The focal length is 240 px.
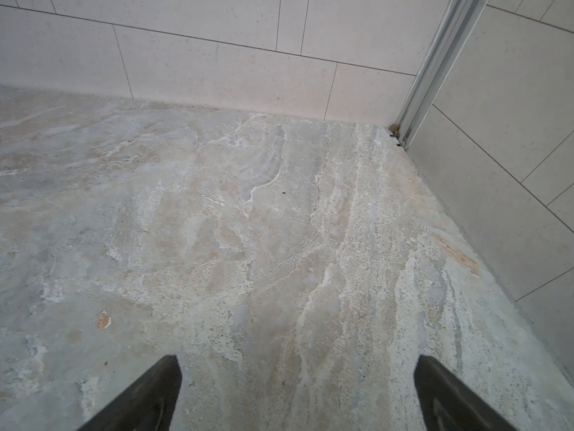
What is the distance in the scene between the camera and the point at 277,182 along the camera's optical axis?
0.926ft

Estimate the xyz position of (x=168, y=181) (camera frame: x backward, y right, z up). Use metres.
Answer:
(-0.259, -0.123, 0.032)

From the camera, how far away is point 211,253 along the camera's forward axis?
206 millimetres

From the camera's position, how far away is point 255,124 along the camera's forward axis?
0.36m

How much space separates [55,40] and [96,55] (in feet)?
0.14

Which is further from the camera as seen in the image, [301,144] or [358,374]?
[301,144]

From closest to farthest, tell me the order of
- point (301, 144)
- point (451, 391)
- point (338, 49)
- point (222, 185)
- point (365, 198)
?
point (451, 391) → point (222, 185) → point (365, 198) → point (301, 144) → point (338, 49)

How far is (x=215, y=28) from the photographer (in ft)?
1.15

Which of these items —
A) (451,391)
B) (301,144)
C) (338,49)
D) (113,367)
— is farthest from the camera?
(338,49)

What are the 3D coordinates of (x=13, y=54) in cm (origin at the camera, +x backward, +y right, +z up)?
(-34.4, -35.6, 19.8)

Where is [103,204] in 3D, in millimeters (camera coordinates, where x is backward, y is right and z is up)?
(-227, -166, 9)

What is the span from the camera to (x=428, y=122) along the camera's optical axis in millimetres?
417

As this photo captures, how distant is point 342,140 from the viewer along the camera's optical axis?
0.37 m

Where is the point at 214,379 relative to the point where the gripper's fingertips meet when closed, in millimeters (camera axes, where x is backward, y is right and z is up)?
(-54, -47, -38)

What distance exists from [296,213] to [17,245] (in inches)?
8.84

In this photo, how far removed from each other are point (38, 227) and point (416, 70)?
52.2 cm

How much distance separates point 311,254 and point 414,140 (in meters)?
0.35

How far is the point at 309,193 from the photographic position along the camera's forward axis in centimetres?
27.7

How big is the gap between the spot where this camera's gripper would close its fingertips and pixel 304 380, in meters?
0.07

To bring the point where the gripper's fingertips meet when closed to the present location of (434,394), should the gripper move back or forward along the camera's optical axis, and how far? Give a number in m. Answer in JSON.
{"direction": "back", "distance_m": 0.017}

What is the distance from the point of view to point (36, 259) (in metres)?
0.18

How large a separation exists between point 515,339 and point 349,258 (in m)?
0.15

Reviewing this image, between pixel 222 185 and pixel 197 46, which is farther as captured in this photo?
pixel 197 46

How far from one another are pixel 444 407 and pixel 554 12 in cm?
39.4

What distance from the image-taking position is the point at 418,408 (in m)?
0.15

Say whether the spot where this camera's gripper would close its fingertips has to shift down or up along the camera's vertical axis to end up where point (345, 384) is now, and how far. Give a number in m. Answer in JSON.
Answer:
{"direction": "down", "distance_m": 0.048}

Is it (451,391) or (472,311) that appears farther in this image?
(472,311)
